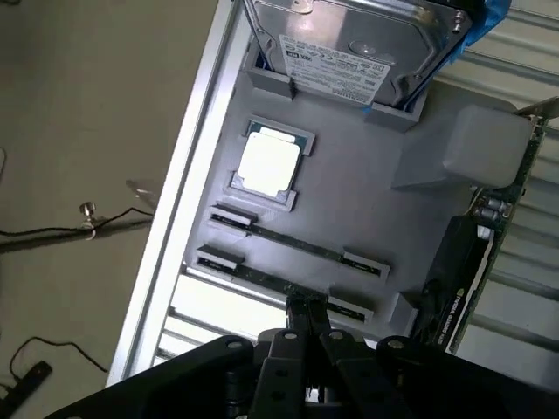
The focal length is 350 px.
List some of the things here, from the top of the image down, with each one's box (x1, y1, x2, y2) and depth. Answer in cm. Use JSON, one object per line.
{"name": "silver hard drive", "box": [244, 0, 472, 107], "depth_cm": 17.2}
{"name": "gray plastic holder", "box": [245, 42, 428, 133], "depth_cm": 24.0}

